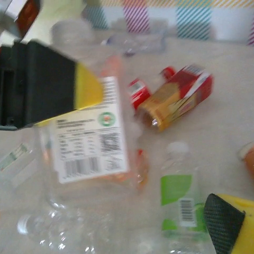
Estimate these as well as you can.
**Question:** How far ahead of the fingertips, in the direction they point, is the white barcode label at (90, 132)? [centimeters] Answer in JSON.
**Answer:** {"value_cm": 9.0}

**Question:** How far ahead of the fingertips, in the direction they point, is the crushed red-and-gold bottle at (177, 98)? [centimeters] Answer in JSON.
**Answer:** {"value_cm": 28.6}

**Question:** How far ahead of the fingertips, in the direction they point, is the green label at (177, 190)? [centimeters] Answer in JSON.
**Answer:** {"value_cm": 14.1}

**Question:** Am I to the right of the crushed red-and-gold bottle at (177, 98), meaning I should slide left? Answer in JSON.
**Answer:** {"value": false}

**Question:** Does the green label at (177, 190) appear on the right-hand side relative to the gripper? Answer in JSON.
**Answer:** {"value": true}

